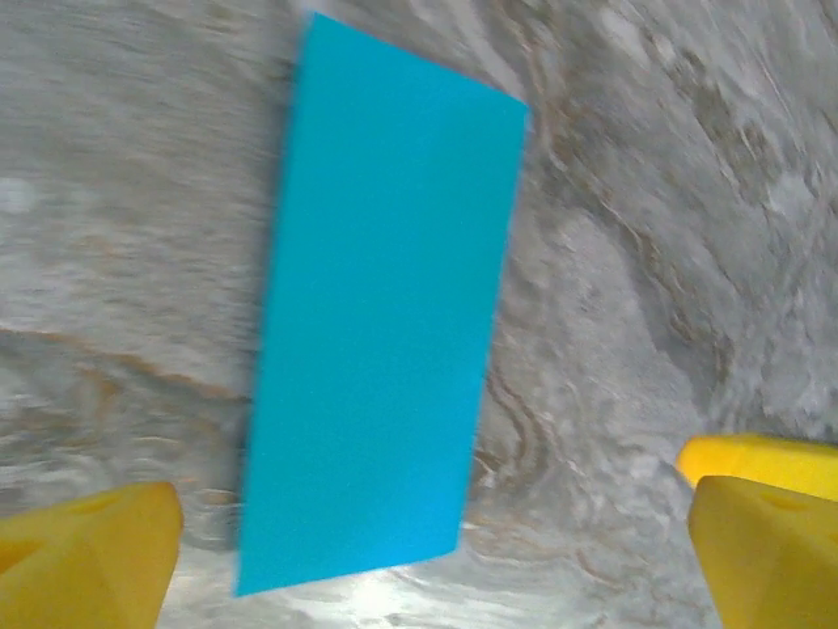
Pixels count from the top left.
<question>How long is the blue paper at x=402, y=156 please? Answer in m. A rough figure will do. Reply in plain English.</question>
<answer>Along its longest axis, the blue paper at x=402, y=156 measures 0.20m.</answer>
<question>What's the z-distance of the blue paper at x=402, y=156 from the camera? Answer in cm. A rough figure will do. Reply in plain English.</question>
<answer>The camera sees the blue paper at x=402, y=156 at a depth of 19cm.</answer>
